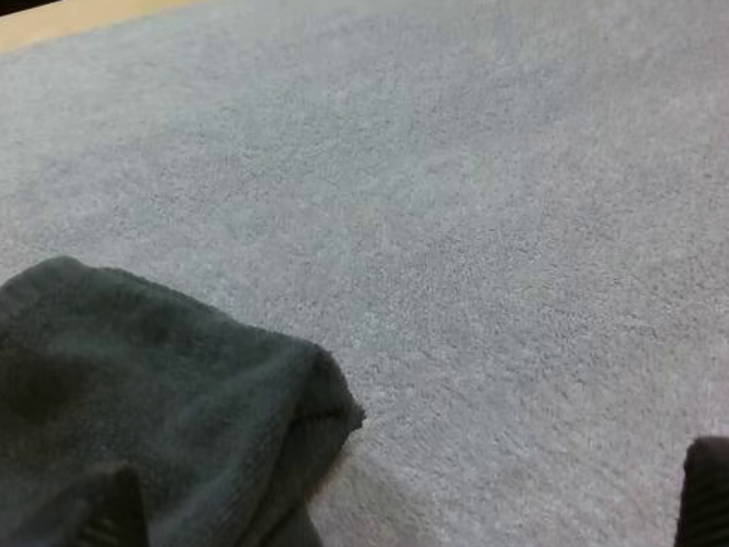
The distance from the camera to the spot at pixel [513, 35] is 57.8 centimetres.
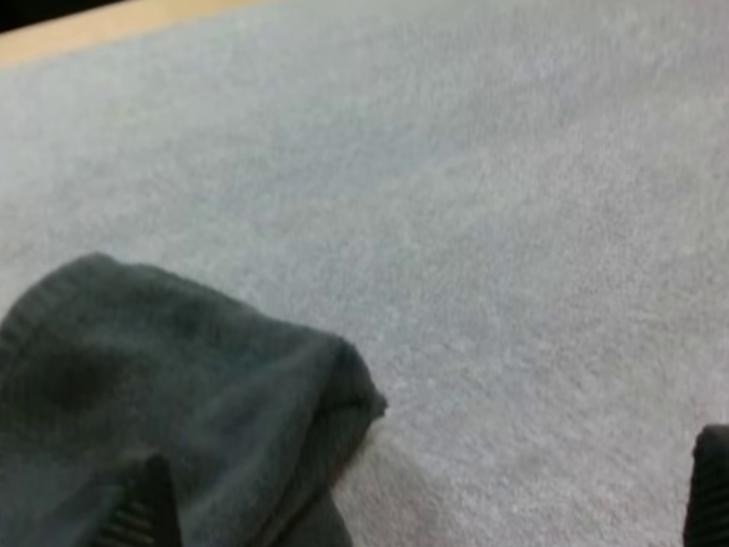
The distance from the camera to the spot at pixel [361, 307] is 43.5 centimetres.
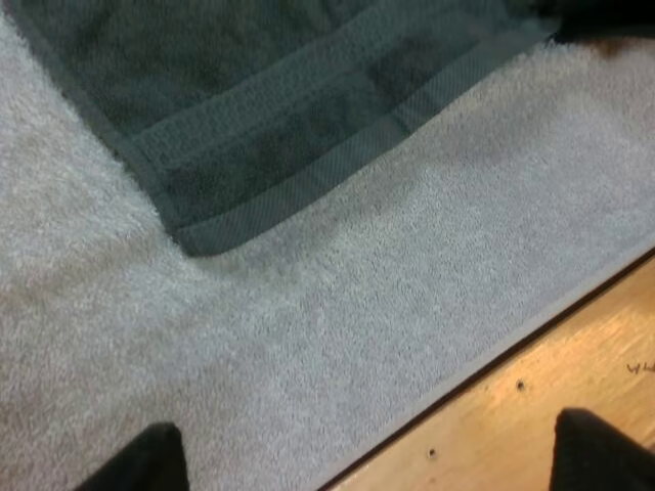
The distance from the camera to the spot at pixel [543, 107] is 38.9 centimetres.
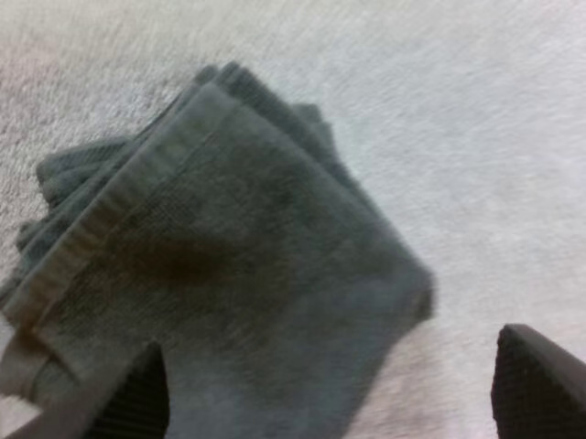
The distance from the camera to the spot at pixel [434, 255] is 30.2 centimetres.
